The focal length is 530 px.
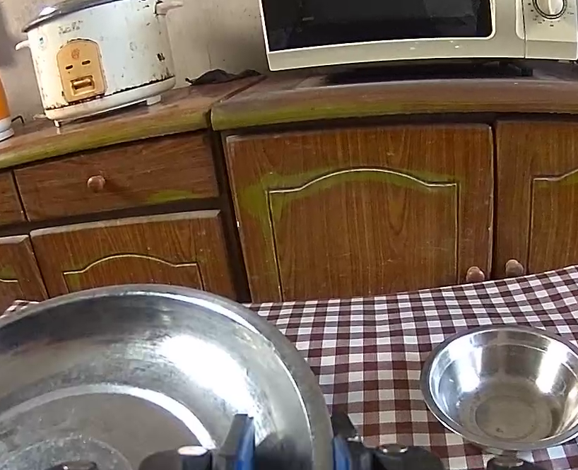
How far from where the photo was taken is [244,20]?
1152 mm

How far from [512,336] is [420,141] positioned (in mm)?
310

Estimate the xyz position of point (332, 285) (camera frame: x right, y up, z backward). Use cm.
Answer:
(6.7, -7.7, -80.7)

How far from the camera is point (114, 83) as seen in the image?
2.909 feet

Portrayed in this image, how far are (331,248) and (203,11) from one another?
0.717 metres

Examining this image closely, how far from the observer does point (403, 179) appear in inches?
28.53

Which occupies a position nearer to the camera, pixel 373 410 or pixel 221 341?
pixel 221 341

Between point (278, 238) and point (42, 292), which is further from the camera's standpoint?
point (42, 292)

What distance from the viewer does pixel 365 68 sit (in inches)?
30.95

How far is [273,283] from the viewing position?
0.826 m

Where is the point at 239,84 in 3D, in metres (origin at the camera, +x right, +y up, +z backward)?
(-0.096, 0.300, -1.012)

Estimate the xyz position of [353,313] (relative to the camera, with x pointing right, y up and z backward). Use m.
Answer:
(0.083, -0.100, -0.668)

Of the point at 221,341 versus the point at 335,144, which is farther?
the point at 335,144

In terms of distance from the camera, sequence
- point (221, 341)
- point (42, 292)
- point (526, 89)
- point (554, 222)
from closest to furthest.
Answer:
point (221, 341) → point (526, 89) → point (554, 222) → point (42, 292)

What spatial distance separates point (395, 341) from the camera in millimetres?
594

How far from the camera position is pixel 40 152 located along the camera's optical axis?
814 mm

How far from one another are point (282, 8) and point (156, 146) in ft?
0.928

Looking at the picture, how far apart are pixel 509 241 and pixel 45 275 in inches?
31.61

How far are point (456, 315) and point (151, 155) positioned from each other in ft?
1.649

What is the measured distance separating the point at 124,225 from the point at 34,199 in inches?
7.22

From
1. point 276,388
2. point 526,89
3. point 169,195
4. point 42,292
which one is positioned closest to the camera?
point 276,388

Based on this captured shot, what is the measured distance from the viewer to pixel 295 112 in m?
0.714

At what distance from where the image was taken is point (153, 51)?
3.051 feet
